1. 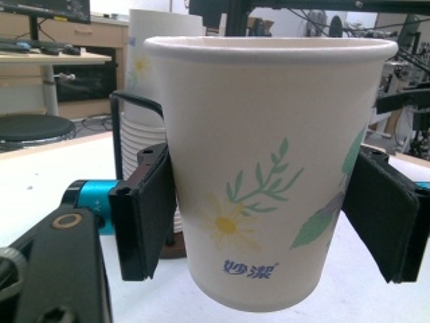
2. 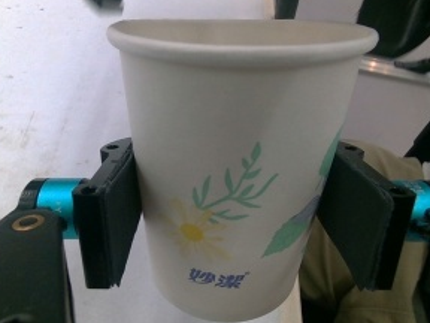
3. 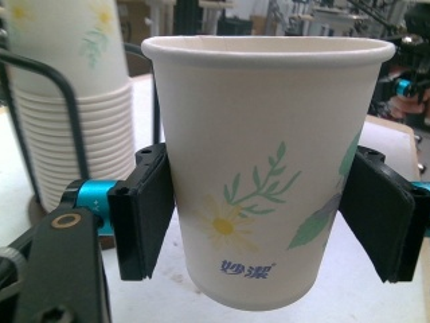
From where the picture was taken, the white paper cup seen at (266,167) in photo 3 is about 2.3 inches away.
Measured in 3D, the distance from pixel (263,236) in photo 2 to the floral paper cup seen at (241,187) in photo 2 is 0.6 inches.
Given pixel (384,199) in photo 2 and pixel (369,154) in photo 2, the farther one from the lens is pixel (369,154) in photo 2.
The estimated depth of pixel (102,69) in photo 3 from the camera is 6.9 inches.
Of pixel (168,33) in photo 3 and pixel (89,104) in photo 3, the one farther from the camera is pixel (168,33) in photo 3.
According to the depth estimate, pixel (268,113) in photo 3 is 2.1 inches from the camera.
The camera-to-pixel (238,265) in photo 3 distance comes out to 3.1 inches.
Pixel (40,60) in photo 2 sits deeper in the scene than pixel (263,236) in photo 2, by 6.4 inches.
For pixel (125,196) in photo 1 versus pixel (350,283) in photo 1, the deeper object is pixel (350,283) in photo 1.
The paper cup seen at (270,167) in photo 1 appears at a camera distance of 2.4 inches.
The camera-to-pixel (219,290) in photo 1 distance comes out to 3.5 inches.
